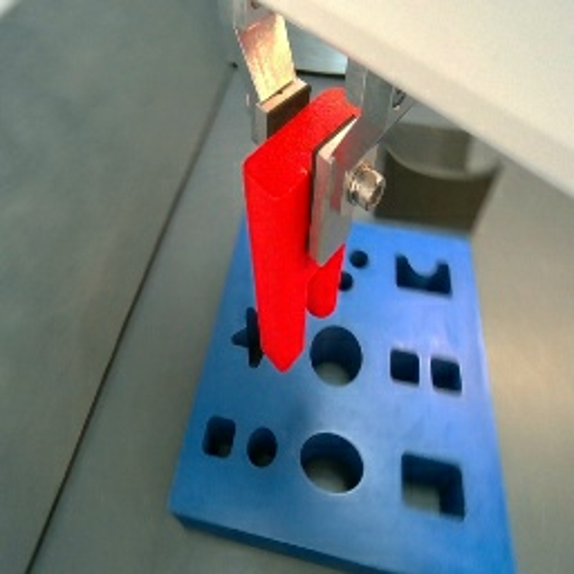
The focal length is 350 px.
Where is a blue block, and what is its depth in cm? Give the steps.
Location: (395, 467)
Edge pixels: (196, 399), (489, 399)
Apparent size = 489 - 196 = 293 px
True size ≈ 22.9 cm
Distance from the camera = focal length · true size / apparent size = 350 · 22.9 / 293 = 27.4 cm
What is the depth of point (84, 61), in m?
0.373
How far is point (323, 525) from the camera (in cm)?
23.4
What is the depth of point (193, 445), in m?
0.261
